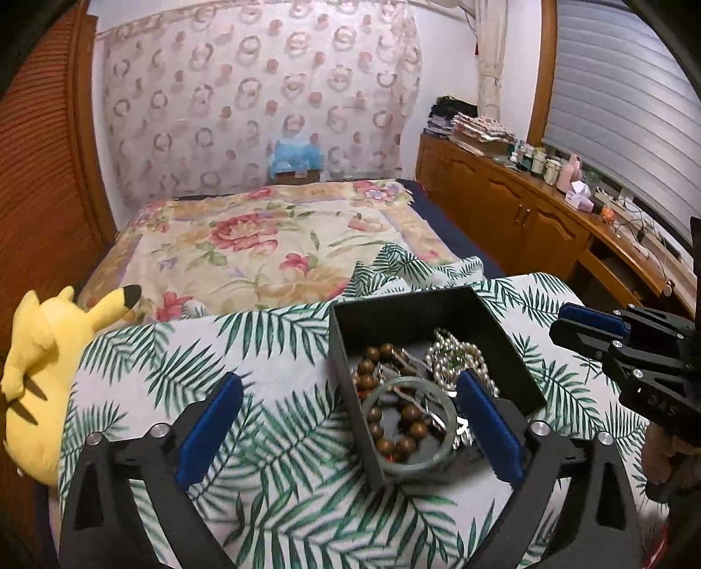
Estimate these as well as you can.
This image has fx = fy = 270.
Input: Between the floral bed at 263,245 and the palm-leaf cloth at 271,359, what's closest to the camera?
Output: the palm-leaf cloth
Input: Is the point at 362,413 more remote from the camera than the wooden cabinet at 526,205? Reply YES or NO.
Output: NO
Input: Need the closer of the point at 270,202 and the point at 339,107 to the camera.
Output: the point at 270,202
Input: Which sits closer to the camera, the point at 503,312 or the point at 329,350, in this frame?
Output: the point at 329,350
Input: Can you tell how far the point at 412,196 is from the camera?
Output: 1.247 metres
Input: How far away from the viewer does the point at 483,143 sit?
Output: 1.297 metres
